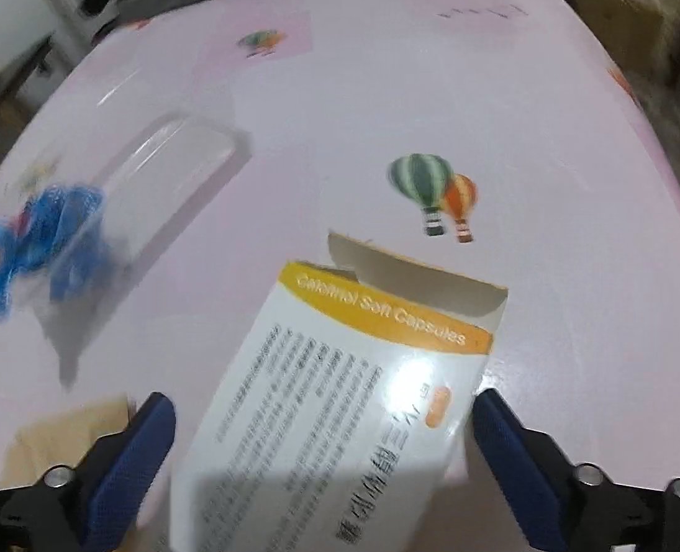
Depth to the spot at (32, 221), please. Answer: 118 mm
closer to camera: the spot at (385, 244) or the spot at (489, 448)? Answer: The spot at (489, 448)
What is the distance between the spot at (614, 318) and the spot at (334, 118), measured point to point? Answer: 161 mm
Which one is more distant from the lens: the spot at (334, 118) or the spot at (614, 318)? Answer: The spot at (334, 118)
